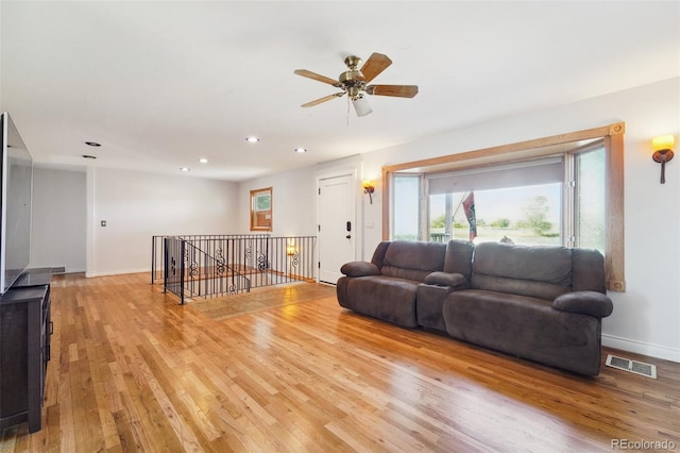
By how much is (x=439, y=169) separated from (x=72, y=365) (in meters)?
4.77

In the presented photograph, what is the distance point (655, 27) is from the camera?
6.01ft

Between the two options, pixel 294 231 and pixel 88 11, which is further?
pixel 294 231

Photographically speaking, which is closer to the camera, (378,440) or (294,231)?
(378,440)

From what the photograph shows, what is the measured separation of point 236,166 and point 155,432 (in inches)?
208

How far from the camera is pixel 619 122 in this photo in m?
2.69

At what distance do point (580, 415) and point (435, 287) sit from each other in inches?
58.6

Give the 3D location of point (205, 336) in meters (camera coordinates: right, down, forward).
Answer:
(-1.39, 1.13, 2.97)

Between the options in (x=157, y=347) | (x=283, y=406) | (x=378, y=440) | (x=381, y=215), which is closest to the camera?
(x=378, y=440)

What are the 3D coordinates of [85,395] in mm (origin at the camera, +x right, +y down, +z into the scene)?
(-1724, 1141, 1951)

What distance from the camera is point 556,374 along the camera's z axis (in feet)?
7.48

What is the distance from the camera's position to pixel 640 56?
7.10 ft

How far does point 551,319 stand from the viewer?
2344mm

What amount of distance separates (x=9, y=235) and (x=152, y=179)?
6030mm

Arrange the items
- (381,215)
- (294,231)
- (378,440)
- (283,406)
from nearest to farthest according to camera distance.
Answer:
(378,440)
(283,406)
(381,215)
(294,231)

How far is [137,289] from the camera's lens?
502cm

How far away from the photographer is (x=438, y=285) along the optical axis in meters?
3.14

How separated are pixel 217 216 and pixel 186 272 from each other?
213 centimetres

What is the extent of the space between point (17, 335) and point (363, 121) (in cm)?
336

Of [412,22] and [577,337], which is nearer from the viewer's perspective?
[412,22]

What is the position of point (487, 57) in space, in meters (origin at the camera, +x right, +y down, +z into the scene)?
(1.09, -1.25, 2.14)

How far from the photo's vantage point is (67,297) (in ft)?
14.7

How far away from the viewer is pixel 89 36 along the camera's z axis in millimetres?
1883
